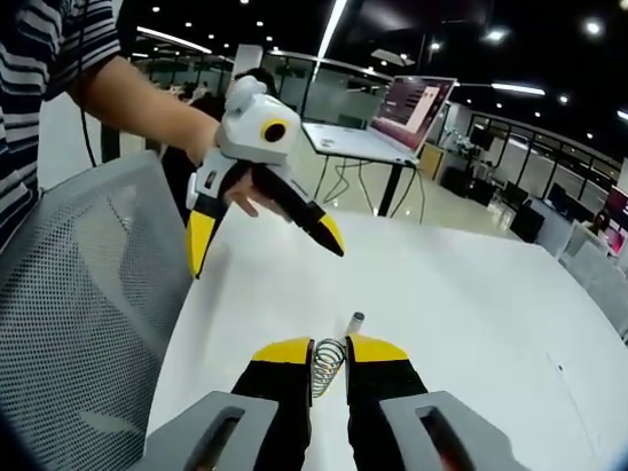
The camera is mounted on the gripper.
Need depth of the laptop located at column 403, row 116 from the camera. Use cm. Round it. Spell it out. sixty-one centimetres
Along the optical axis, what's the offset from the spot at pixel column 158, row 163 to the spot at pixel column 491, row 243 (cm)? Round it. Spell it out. thirty-five centimetres
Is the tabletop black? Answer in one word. No
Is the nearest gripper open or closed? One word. Closed
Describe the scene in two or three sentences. A gripper with yellow-tipped black fingers holds a metal spring over a white table, with a small metallic cylinder just beyond it. On the left, a person in a striped shirt holds another yellow-tipped gripper beside a grey mesh chair. Behind is an office with a laptop on a stand, ceiling lights and glass partitions.
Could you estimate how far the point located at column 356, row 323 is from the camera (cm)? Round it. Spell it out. twenty-two centimetres
